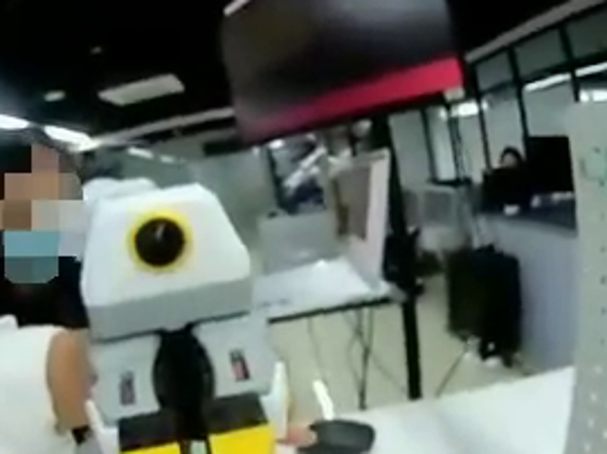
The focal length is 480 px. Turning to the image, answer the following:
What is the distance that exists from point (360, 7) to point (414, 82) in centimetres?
16.4

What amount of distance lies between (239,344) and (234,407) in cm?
4.2

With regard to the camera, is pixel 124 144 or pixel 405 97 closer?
pixel 405 97

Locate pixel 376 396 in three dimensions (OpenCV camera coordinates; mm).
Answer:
(396, 857, 2332)

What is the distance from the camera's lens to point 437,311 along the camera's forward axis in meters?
3.575

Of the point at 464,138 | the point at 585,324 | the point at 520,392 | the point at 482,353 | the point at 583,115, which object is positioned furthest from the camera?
the point at 464,138

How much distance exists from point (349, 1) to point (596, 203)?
56.6 cm

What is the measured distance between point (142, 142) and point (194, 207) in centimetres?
545.1

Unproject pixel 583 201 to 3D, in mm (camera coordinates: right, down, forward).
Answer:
(236, -34, 353)

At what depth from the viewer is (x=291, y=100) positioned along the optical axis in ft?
2.994

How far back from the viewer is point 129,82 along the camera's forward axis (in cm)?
449.4

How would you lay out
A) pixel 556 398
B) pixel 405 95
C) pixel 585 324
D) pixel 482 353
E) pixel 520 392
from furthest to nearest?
pixel 482 353 > pixel 405 95 > pixel 520 392 > pixel 556 398 > pixel 585 324

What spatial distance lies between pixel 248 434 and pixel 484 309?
2.556m

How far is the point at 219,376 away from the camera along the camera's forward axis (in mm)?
173

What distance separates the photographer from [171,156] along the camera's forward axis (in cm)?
530.4

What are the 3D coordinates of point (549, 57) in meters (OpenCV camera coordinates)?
(2.468, -1.795, 4.098)

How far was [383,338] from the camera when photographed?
3118 millimetres

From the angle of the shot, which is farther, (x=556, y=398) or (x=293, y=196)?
(x=293, y=196)

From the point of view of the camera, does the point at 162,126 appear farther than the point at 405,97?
Yes

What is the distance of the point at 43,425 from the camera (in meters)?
0.261

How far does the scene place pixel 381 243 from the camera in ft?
2.686

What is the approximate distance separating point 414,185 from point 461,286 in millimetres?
2454

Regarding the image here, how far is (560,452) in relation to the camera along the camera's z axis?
0.451m
